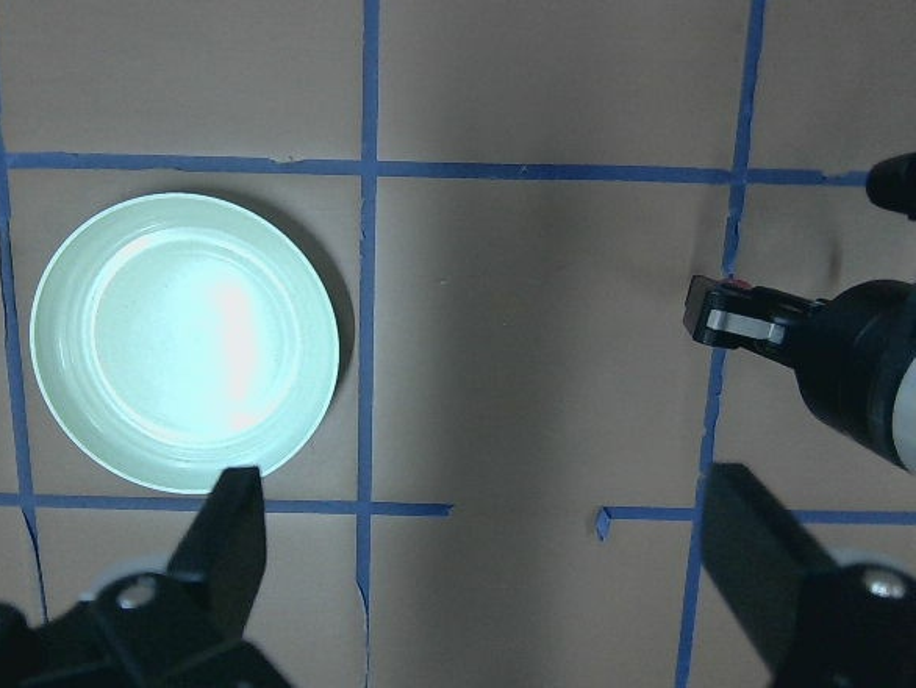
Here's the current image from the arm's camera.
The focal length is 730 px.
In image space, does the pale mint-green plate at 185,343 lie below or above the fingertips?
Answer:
above
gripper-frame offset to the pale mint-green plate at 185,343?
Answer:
left: 0.182 meters; down: 0.052 meters; forward: 0.323 meters
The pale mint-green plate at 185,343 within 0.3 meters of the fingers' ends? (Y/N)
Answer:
N
